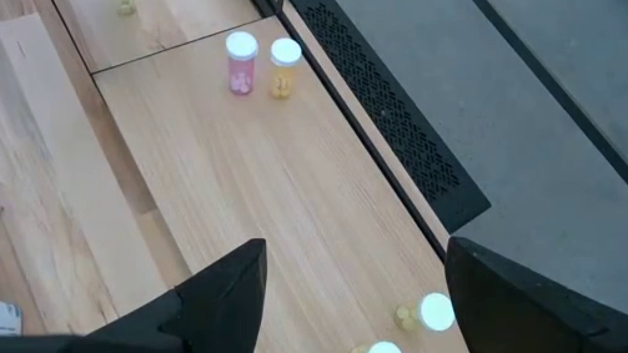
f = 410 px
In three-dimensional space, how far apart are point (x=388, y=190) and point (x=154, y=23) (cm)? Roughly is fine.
approximately 33 cm
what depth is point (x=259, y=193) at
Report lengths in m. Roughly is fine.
approximately 0.37 m
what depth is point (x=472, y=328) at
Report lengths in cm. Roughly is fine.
approximately 9 cm
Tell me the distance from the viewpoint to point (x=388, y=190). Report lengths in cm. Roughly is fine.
approximately 39 cm
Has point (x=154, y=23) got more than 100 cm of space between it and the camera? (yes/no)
no
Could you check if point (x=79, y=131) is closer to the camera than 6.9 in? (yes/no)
no
